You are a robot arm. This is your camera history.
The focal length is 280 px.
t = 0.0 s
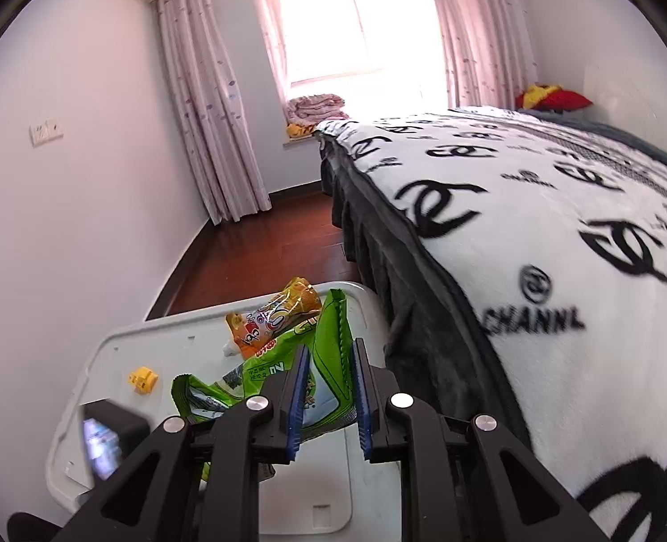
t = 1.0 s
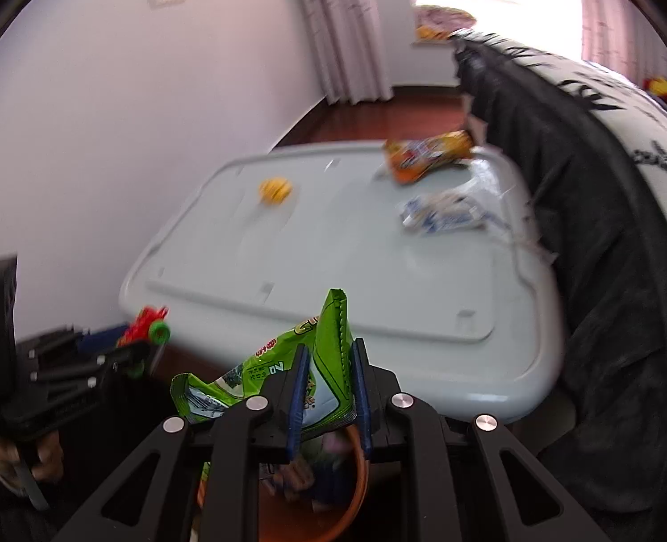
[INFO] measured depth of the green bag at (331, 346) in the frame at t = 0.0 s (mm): 114
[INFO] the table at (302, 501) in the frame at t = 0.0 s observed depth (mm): 203
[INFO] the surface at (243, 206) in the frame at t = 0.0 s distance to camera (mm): 1942
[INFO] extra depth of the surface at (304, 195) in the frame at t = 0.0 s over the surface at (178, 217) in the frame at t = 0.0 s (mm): 624
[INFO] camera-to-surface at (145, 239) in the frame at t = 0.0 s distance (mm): 1117
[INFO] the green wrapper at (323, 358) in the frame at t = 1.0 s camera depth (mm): 112
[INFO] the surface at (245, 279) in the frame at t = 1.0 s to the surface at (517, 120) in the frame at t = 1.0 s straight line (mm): 518
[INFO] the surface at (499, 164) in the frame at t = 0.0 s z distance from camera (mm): 289
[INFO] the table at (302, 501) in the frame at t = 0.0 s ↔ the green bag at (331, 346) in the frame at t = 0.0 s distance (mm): 221
